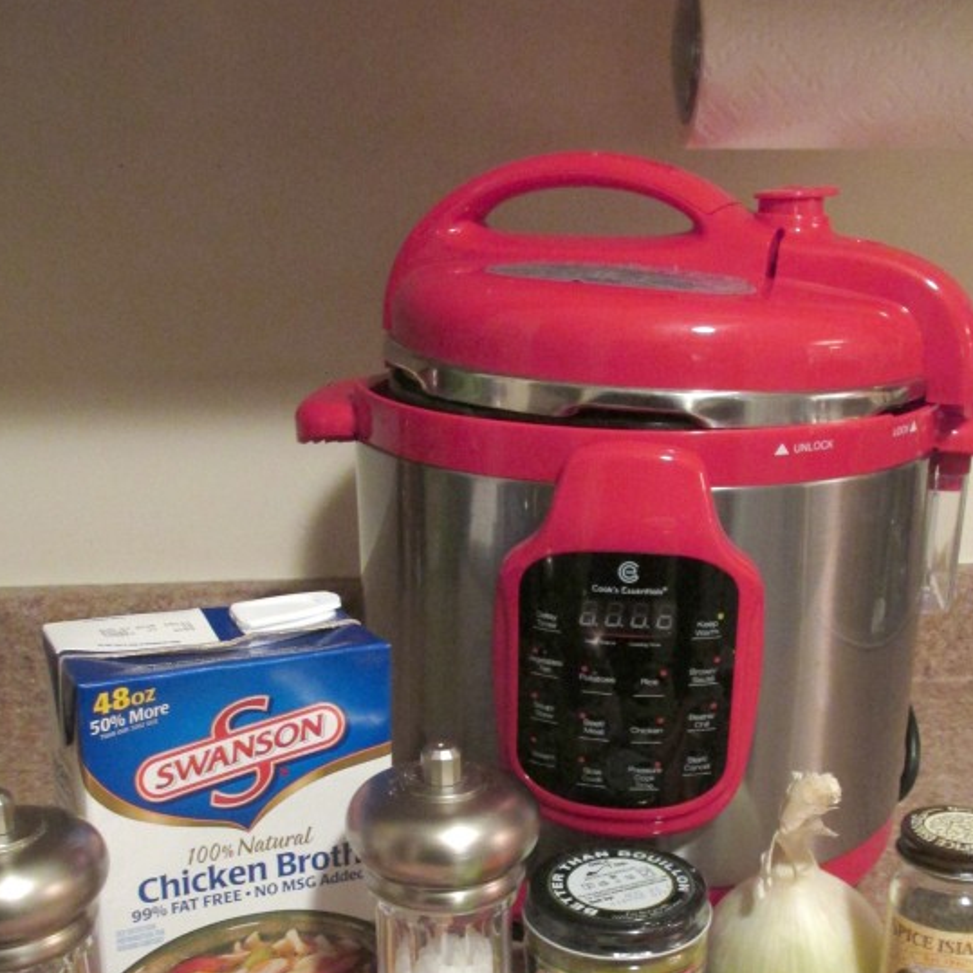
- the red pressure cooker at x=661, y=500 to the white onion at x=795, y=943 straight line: 19.4 cm.
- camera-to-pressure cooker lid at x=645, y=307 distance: 83.7 cm.
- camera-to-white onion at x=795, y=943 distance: 86.6 cm.
